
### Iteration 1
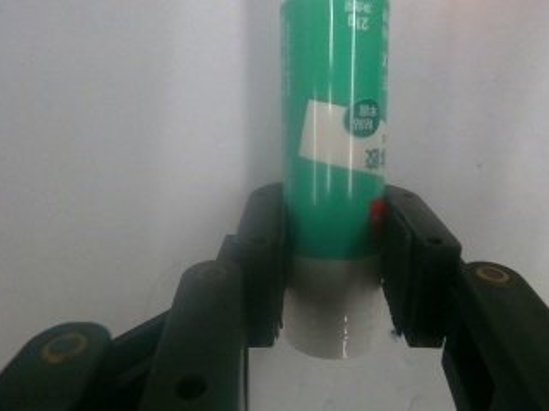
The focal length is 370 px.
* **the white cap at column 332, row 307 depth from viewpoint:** 3.4 in
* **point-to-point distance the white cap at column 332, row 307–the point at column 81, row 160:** 3.1 in
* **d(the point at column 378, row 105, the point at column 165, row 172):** 2.4 in

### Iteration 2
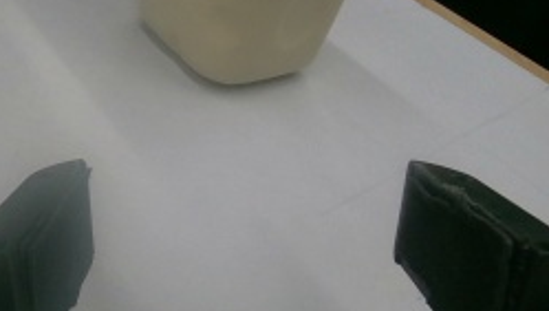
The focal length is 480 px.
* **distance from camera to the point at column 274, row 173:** 8.1 in
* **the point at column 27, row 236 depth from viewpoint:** 2.6 in
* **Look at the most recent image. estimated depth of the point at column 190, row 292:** 5.8 in
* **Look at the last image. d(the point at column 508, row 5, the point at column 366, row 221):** 63.3 in
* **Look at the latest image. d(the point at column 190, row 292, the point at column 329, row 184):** 3.5 in
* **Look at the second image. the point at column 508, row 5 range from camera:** 62.5 in
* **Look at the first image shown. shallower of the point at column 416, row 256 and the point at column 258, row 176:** The point at column 416, row 256
